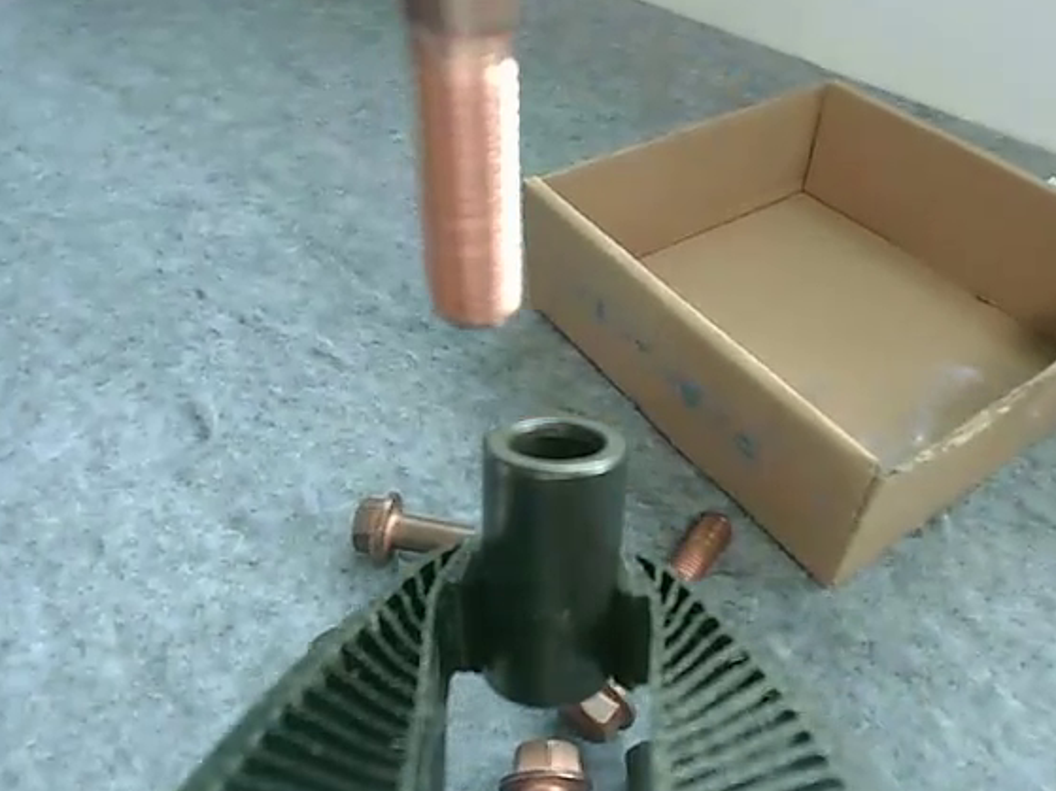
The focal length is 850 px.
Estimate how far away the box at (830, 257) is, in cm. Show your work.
Physical span ≈ 16.0 cm
Edges: (690, 127), (1028, 442)
Apparent span = √((1028 − 690)² + (442 − 127)²) = 462 px
Distance from the camera = focal length × physical span / apparent span = 850 × 16.0 / 462 = 29.4 cm
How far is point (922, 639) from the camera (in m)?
0.225
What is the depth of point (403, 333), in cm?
30.5
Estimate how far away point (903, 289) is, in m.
0.328
